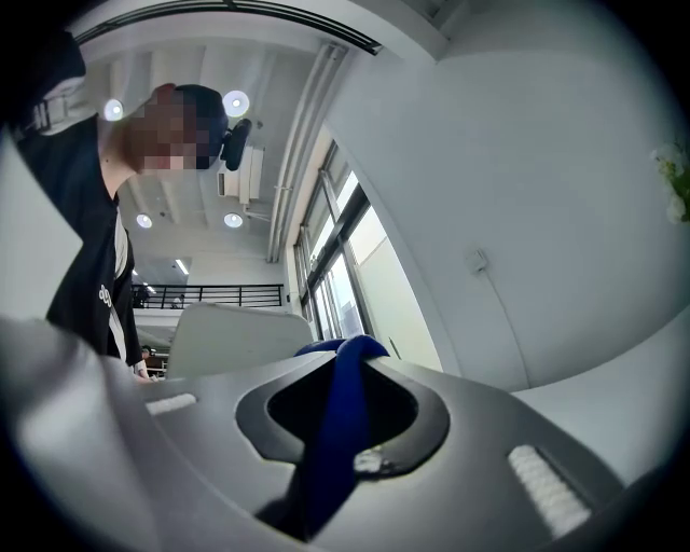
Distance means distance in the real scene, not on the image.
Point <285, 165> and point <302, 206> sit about 1.09 m from each other.
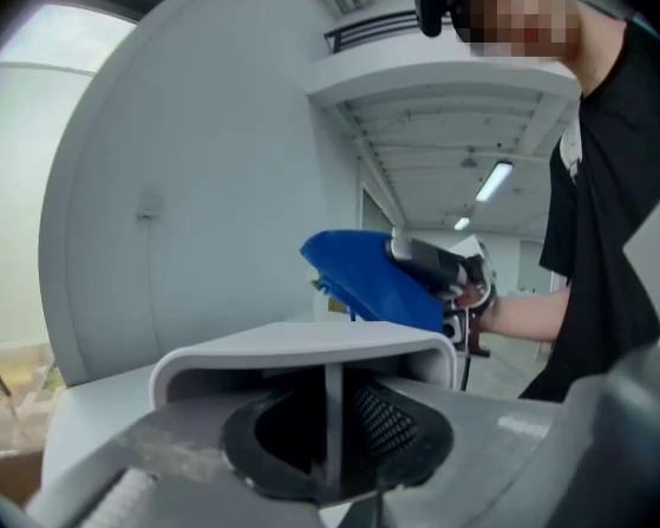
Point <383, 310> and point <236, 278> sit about 0.80 m from each other.
